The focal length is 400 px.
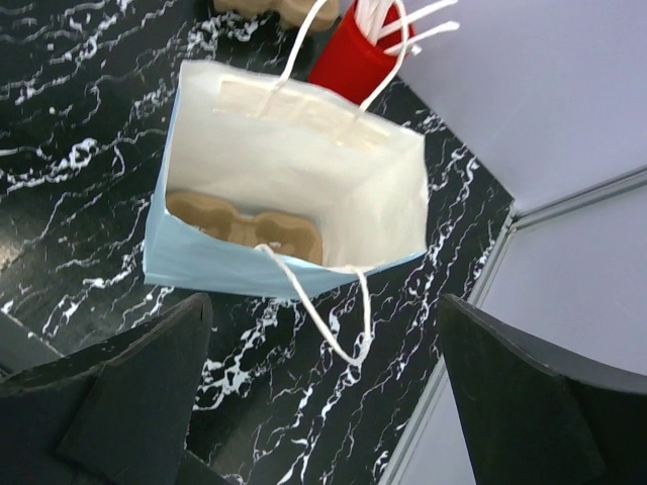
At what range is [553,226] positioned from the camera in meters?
0.745

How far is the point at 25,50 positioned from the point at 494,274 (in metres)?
0.786

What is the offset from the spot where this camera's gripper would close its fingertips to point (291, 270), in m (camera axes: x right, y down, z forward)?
(-0.024, -0.002, 0.139)

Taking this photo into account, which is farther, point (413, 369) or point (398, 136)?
point (413, 369)

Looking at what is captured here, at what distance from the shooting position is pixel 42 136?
18.32 inches

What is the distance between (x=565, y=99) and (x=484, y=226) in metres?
0.249

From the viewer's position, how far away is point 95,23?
1.736 ft

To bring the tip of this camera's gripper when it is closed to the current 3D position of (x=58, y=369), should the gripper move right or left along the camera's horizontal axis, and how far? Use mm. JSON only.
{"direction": "left", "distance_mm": 51}

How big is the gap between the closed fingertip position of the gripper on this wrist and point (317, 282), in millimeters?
213

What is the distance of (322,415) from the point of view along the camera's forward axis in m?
0.523

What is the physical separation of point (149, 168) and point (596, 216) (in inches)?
27.92

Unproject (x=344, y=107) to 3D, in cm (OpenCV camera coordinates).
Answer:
(1.4, -11.8, 33.5)

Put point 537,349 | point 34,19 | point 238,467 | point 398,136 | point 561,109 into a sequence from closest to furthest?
point 537,349 < point 398,136 < point 238,467 < point 34,19 < point 561,109

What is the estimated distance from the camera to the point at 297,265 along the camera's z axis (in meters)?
0.276

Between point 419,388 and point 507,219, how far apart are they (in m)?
0.402

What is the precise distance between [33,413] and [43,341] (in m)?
0.448

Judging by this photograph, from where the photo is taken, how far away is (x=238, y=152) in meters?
0.401

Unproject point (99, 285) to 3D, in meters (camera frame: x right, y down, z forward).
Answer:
(-0.262, 0.044, 0.451)

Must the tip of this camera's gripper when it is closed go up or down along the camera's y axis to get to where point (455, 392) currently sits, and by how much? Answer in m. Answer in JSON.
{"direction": "down", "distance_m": 0.027}

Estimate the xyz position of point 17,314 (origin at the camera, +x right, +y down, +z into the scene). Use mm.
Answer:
(-325, 71, 411)

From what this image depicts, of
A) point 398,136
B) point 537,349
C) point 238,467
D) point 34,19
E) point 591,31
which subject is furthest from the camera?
point 591,31

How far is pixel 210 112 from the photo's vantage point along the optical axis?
33.2cm

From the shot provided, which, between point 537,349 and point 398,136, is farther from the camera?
point 398,136

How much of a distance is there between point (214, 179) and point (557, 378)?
0.437 meters

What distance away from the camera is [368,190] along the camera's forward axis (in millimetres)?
436

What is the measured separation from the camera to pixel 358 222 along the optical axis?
1.483 ft

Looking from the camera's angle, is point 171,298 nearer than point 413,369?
Yes
